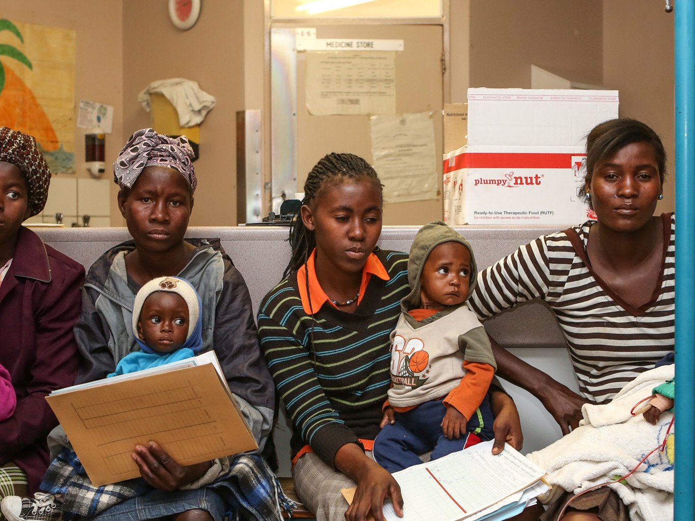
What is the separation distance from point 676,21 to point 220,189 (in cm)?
404

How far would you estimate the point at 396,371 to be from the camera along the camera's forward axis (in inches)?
71.4

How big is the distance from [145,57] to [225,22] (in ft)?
2.58

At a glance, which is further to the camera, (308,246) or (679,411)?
(308,246)

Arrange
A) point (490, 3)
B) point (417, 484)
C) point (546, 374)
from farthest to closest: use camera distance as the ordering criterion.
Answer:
point (490, 3) → point (546, 374) → point (417, 484)

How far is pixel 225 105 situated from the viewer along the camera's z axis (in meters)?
4.96

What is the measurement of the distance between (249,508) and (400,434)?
35cm

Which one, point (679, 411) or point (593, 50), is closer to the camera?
point (679, 411)

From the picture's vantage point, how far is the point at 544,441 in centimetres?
212

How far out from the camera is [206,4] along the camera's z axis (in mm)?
5033

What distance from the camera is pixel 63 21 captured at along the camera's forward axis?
5328mm

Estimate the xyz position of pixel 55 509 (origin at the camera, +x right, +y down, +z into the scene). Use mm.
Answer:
(-591, 503, 1665)

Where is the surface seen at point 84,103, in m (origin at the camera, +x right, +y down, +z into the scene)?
(-1.68, -1.00, 5.39)

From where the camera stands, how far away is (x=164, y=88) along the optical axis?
16.9 ft

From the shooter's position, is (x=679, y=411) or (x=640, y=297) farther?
(x=640, y=297)

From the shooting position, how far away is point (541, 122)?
7.47 feet

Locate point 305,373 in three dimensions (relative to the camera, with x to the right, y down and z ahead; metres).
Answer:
(-0.09, 0.24, 1.79)

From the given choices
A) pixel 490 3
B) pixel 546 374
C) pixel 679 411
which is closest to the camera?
pixel 679 411

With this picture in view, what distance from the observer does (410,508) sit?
1500 millimetres

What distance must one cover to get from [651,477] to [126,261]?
1.22 m

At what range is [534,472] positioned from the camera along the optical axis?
1.52 metres

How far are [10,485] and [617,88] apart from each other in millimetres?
4570

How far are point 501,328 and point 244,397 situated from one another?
67 cm
